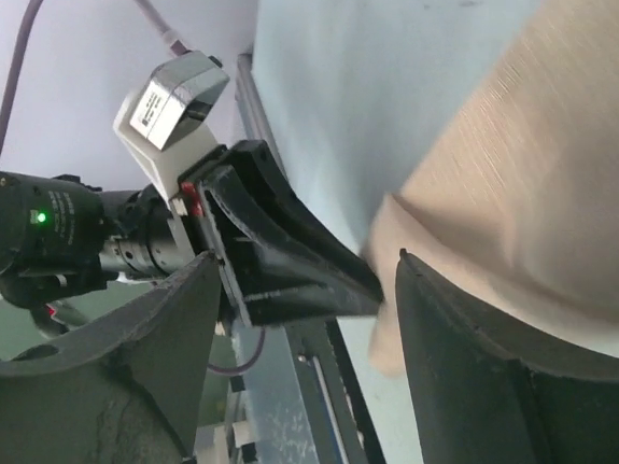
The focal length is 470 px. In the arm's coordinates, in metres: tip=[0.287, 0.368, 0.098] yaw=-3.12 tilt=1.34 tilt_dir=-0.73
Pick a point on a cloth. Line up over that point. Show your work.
Cloth: pixel (578, 200)
Going straight down, the gripper lands at: (501, 241)
Gap right in the picture: about 0.022 m
Gap up in the picture: about 0.019 m
Picture right, in the arm's axes = (cos(yaw), sin(yaw)) = (cos(-3.12), sin(-3.12)) = (-1.000, -0.022)
Picture up, in the arm's axes = (-sin(yaw), cos(yaw)) = (0.022, -1.000)
Move = gap right * picture right + gap up * picture up = 0.022 * (-1.000, -0.022) + 0.019 * (0.022, -1.000) = (-0.022, -0.019) m
New position = tip + move = (0.287, 0.368) + (-0.022, -0.019) = (0.265, 0.349) m
Length of the move = sqrt((-0.022)^2 + (-0.019)^2) = 0.029 m
Lined up to begin with (within 0.02 m)? 0.029 >= 0.02, so no
